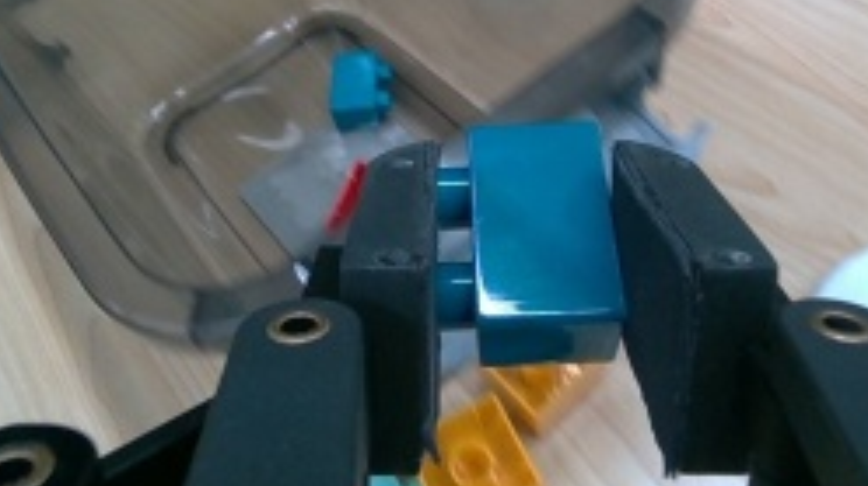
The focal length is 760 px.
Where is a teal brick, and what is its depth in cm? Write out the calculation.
Pixel: (540, 243)
Opposite edges: (472, 248), (612, 239)
Size in the image = sqrt((612 - 472)^2 + (248 - 239)^2) = 140 px
Real size ≈ 1.8 cm
Distance from the camera = focal length * real size / size in the image = 760 * 1.8 / 140 = 9.8 cm
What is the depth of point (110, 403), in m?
0.273
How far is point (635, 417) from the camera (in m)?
0.245
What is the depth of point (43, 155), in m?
0.172
